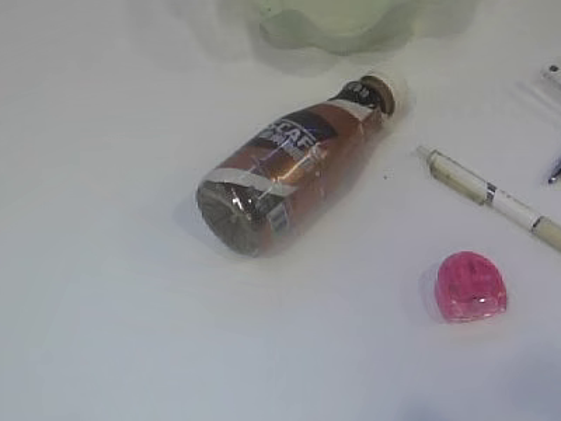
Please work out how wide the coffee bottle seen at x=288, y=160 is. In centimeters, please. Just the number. 6.2
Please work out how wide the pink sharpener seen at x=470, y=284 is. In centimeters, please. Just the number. 3.9
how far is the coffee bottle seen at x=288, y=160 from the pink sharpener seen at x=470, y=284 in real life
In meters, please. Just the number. 0.130
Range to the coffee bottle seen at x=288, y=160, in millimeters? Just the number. 414
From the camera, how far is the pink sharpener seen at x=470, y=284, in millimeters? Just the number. 406
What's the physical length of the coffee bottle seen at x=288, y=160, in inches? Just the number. 6.1
